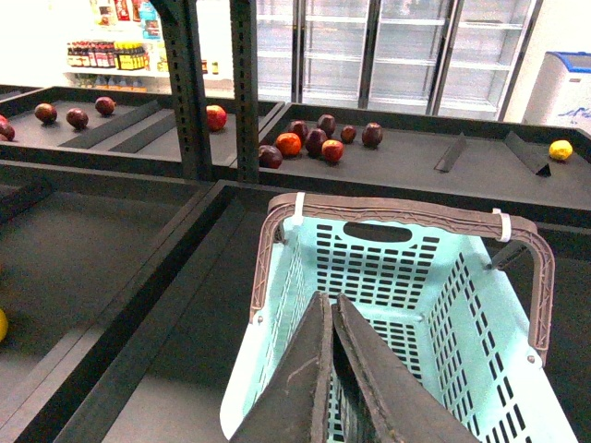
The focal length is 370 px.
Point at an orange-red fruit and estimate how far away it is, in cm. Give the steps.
Location: (288, 143)
Opposite edges: (275, 144), (300, 144)
Size in pixels = 300 - 275 = 25 px
Physical size ≈ 8.4 cm
Distance from the camera = focal length × physical size / size in pixels = 370 × 8.4 / 25 = 124.3 cm
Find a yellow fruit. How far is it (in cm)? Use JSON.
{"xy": [560, 149], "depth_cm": 126.8}
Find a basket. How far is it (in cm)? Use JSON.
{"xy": [426, 285], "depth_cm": 59.9}
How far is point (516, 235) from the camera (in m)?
0.347
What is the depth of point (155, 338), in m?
0.580
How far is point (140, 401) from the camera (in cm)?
49.6
